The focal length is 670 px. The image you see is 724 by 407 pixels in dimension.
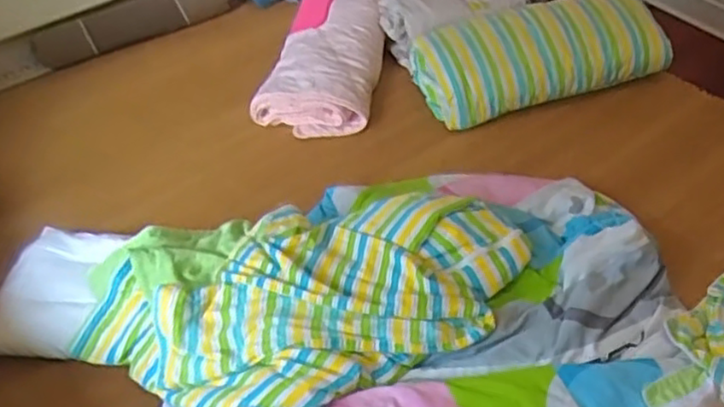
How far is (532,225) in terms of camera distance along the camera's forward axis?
3.845 ft

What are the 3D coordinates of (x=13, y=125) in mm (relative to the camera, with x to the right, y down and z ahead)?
(-794, -180, 1829)

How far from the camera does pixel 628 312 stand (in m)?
1.01

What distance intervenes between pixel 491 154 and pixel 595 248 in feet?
1.33

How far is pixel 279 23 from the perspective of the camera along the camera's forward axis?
197.0 cm

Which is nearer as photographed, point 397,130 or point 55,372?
point 55,372

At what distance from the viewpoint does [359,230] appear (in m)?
1.15

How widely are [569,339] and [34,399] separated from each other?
2.813ft

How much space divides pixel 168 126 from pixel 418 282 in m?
1.00

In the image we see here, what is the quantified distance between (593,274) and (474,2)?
2.901 ft

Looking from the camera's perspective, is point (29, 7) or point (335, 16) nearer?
point (335, 16)

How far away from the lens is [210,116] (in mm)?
1801

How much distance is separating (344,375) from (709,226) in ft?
2.48

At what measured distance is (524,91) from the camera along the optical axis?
4.775ft

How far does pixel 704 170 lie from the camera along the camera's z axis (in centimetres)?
126.3

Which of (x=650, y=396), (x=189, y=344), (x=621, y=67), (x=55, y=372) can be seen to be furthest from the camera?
(x=621, y=67)

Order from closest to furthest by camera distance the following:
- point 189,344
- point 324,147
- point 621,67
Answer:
point 189,344
point 621,67
point 324,147

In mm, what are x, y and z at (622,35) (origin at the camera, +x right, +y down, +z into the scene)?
(583, -380, 1437)

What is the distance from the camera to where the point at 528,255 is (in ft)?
3.57

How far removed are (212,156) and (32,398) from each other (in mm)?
687

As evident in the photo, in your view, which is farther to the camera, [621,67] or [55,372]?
[621,67]

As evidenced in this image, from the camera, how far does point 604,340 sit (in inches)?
38.53

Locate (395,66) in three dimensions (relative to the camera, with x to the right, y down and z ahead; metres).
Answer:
(0.095, -0.344, 1.725)
